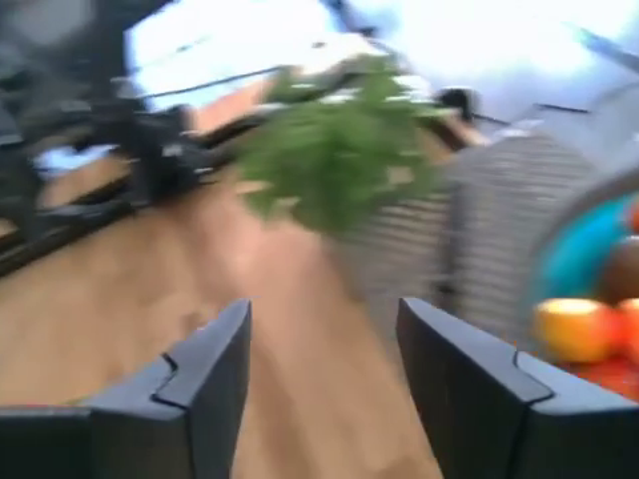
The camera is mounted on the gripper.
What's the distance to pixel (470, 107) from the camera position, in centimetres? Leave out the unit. 61.0
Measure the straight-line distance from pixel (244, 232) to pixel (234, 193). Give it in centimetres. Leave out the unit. 7.8
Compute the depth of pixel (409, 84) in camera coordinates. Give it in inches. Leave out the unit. 14.5
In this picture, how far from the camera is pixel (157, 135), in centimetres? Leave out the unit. 59.8
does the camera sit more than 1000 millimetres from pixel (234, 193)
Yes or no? no
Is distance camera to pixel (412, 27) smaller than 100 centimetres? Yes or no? no
